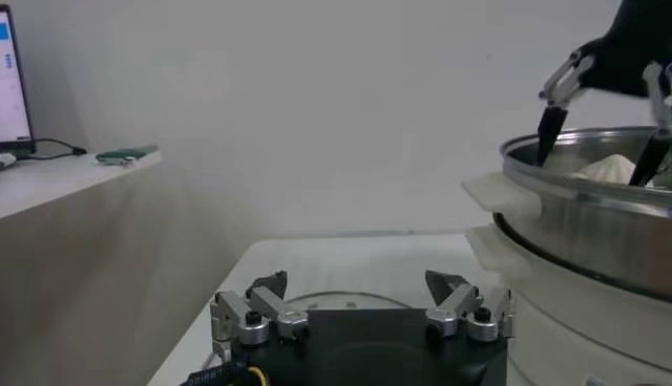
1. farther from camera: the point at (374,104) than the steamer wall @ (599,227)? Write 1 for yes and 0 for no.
1
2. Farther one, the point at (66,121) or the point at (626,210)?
point at (66,121)
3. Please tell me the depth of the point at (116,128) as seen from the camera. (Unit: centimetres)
68.8
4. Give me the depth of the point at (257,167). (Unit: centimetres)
68.4
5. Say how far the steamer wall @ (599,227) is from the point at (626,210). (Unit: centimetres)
2.1
